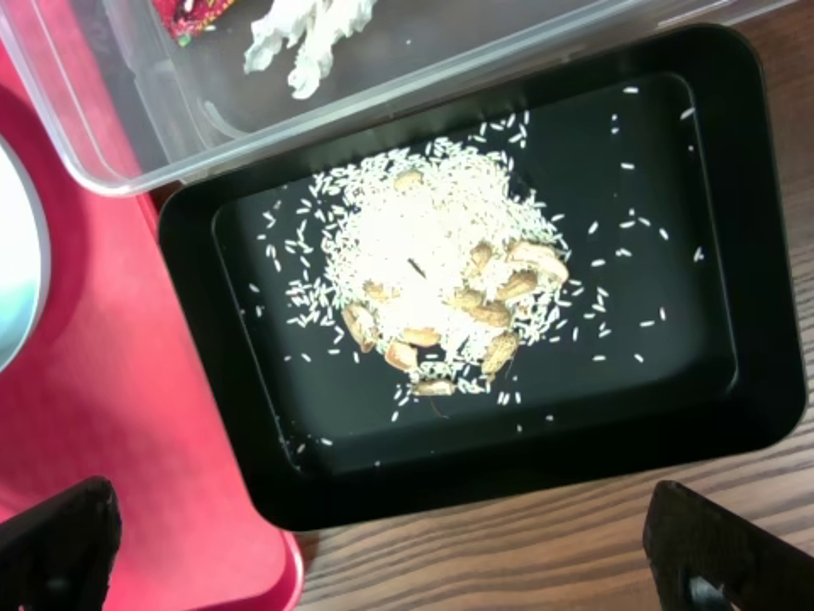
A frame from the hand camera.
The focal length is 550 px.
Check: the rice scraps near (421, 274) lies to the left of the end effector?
No.

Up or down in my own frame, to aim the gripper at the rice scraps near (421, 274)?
Down.

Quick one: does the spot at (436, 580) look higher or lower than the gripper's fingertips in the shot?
Lower.

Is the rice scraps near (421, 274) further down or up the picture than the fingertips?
Up.

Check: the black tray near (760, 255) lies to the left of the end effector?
No.

